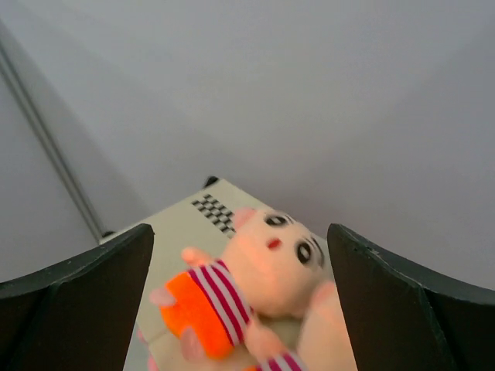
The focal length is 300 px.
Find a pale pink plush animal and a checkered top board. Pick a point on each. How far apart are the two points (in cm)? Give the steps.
Pale pink plush animal: at (268, 270), depth ≈ 27.8 cm
Checkered top board: at (213, 210), depth ≈ 50.6 cm
Difference across the image ≈ 8.4 cm
Depth difference = 50.6 - 27.8 = 22.8 cm
Straight-line distance = √(difference across the image² + depth difference²) = √(8.4² + 22.8²) = 24.3 cm
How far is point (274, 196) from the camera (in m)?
0.638
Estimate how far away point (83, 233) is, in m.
0.925
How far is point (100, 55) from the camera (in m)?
0.602
